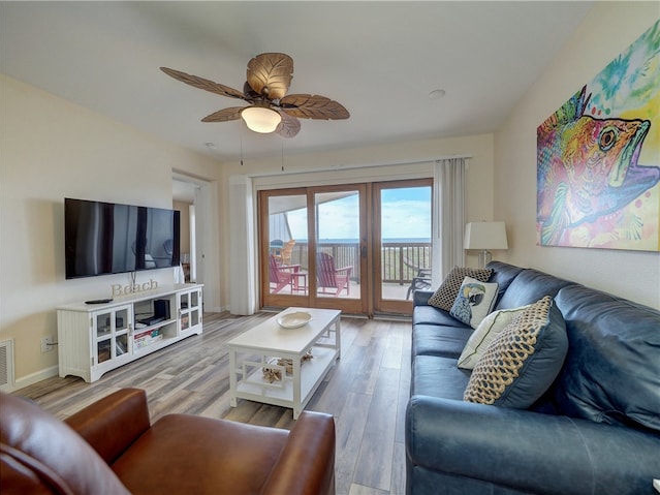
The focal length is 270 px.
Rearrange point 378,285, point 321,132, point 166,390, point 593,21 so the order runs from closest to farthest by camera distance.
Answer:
1. point 593,21
2. point 166,390
3. point 321,132
4. point 378,285

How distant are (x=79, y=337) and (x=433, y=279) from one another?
12.0 ft

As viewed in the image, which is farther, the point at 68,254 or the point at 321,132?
the point at 321,132

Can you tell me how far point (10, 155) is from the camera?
210 centimetres

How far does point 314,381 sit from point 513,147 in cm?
291

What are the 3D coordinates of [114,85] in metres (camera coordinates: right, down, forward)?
(-1.77, -1.33, 2.23)

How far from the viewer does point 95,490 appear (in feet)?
1.42

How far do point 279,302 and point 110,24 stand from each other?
12.1 ft

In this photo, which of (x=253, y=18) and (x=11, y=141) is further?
(x=11, y=141)

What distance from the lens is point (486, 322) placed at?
57.1 inches

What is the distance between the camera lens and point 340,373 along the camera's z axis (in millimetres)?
2335

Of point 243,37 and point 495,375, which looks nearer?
point 495,375

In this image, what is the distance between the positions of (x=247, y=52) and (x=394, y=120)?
167 cm

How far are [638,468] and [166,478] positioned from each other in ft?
4.32

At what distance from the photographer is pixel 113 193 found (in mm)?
2807

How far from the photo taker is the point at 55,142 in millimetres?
2366

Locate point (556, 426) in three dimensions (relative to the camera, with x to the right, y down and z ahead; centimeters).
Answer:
(67, 53, 81)

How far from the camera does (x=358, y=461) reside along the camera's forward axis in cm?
143

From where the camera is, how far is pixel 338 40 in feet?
5.79

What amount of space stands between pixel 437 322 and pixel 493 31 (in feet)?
6.61

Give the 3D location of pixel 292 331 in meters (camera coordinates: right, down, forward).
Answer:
(-0.29, 0.65, 2.12)

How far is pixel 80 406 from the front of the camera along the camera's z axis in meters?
1.90

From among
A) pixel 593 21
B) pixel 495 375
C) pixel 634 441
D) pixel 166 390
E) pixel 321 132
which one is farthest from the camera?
pixel 321 132
